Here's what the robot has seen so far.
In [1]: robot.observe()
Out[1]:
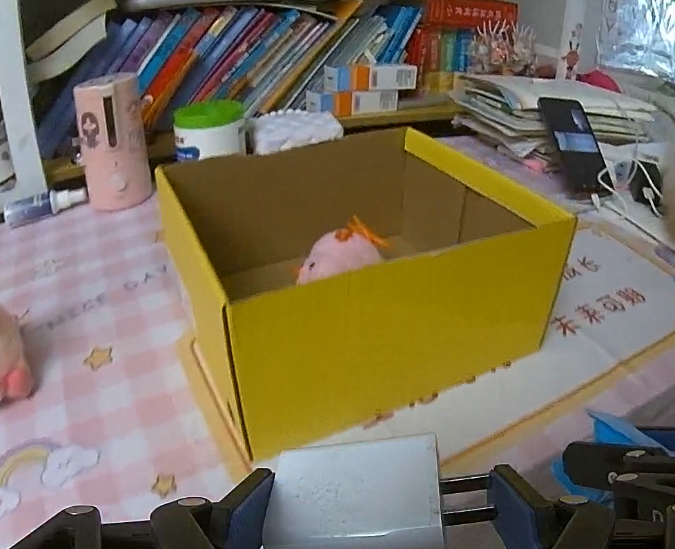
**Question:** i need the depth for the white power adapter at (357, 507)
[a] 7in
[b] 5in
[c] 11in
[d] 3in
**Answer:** b

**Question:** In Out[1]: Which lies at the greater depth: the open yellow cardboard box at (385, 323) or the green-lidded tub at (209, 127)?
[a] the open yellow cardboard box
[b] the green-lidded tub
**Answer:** b

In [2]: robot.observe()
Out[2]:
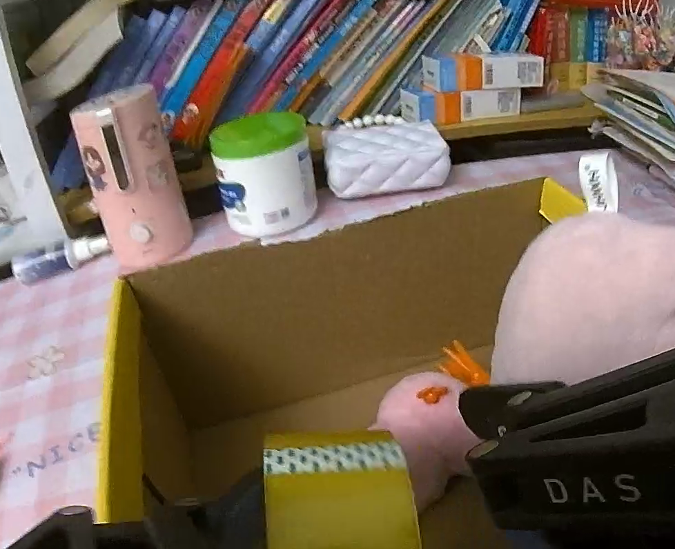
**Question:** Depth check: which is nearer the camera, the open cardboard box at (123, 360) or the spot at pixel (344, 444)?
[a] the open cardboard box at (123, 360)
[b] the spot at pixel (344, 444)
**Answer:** b

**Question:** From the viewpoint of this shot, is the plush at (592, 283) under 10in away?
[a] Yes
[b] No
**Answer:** a

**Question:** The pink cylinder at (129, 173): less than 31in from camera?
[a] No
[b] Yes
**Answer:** b

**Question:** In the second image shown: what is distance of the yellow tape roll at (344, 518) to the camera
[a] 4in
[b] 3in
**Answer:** a

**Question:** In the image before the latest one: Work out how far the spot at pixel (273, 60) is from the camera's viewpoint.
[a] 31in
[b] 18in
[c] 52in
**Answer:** a

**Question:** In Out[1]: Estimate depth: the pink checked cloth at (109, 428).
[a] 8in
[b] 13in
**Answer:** b

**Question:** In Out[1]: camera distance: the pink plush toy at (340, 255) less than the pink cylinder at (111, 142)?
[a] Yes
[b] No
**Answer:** a

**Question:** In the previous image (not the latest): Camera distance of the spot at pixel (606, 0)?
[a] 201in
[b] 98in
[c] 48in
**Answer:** c

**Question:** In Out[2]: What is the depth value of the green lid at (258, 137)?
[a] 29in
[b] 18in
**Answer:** b

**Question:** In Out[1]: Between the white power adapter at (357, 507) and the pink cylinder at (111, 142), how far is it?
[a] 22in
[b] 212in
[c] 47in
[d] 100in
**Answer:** a

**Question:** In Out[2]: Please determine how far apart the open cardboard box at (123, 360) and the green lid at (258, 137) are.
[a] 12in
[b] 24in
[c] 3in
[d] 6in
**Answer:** a

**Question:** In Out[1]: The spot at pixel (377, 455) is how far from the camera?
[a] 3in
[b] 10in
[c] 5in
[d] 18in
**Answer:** c

